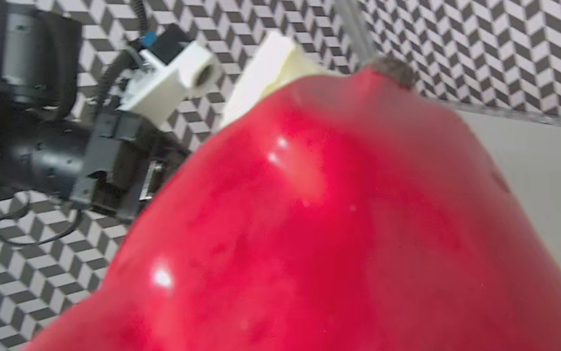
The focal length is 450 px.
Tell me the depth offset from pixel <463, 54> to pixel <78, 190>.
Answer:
-38.4 centimeters
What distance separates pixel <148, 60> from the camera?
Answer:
34.8 centimeters
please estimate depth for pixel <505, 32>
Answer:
60.8 centimeters
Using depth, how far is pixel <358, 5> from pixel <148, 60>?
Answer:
55.4 centimeters
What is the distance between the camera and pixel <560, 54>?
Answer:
56.8 centimeters
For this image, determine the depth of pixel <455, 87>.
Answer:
75.3 centimeters
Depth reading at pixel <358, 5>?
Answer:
80.0 centimeters
